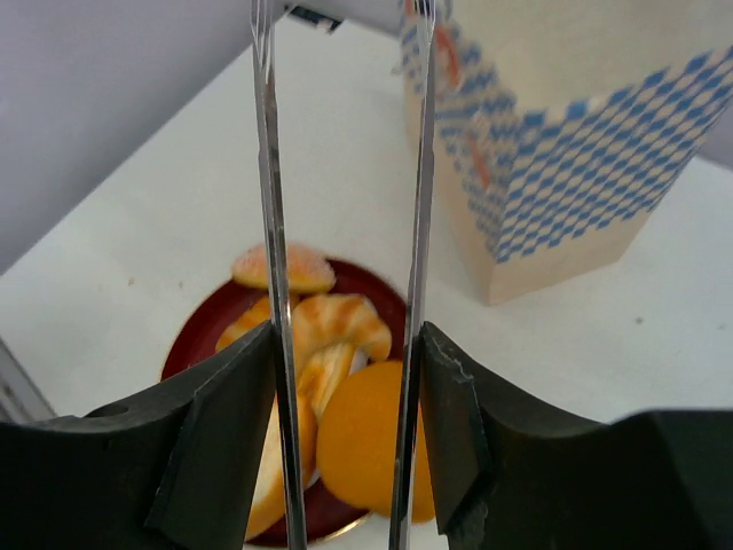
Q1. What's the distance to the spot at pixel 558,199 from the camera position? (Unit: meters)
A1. about 0.325 meters

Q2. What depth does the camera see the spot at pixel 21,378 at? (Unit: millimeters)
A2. about 574 millimeters

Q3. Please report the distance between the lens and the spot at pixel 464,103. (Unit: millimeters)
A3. about 314 millimeters

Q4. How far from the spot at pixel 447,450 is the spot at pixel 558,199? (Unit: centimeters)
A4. about 27.7 centimeters

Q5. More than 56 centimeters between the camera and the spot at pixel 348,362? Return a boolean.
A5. false

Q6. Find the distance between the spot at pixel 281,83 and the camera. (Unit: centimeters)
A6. about 70.1 centimeters

